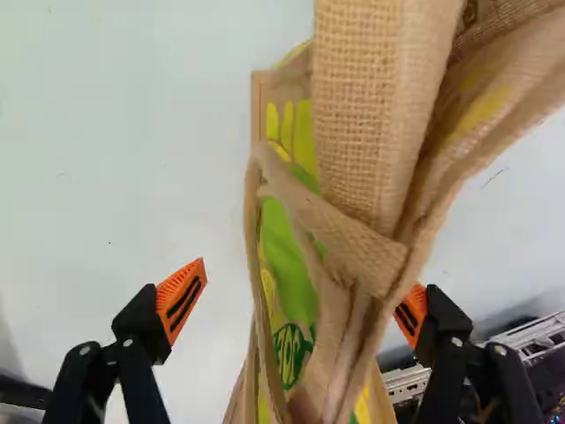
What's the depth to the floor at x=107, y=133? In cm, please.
~32.0 cm

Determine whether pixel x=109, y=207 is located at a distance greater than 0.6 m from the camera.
nope

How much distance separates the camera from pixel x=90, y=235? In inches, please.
~15.3 in

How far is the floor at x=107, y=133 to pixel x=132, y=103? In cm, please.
~6.6 cm

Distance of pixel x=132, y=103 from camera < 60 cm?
yep

